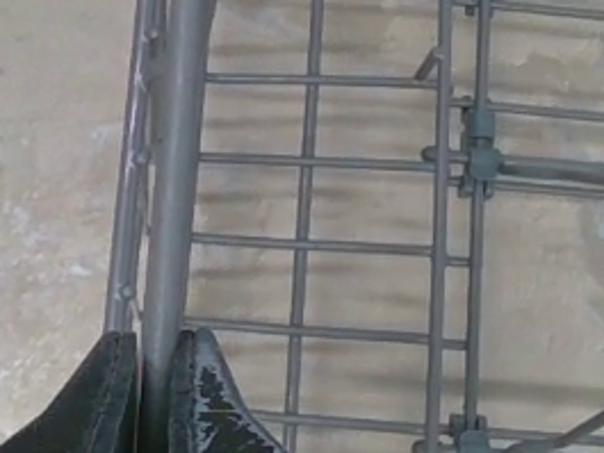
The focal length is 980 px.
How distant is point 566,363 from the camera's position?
15.26 inches

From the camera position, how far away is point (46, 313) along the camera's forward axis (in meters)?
0.36

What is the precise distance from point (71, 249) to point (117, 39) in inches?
3.36

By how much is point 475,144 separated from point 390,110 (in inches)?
1.41

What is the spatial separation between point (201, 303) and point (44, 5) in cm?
13.4

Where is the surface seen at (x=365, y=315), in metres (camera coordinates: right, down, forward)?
(0.023, 0.033, 0.380)

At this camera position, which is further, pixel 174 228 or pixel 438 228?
pixel 438 228

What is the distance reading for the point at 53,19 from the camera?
380 millimetres

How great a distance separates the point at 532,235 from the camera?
39.3 centimetres

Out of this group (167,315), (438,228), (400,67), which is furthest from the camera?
(400,67)

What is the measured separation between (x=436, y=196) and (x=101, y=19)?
14.8 cm

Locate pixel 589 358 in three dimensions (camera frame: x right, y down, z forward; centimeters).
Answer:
(10.9, 5.0, 38.9)

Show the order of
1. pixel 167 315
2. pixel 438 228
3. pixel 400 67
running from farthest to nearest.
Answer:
pixel 400 67, pixel 438 228, pixel 167 315

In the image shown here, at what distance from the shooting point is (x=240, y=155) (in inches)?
14.91

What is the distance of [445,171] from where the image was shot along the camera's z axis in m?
0.37

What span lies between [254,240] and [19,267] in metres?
0.09

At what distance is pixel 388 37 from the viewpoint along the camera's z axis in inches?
15.65

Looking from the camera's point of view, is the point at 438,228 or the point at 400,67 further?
the point at 400,67

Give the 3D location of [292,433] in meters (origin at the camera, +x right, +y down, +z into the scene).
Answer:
(-0.004, 0.076, 0.364)

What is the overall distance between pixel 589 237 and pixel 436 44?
0.320 ft

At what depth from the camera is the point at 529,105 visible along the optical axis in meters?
0.40

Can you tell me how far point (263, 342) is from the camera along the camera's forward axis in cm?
37.1

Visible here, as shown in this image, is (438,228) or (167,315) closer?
(167,315)
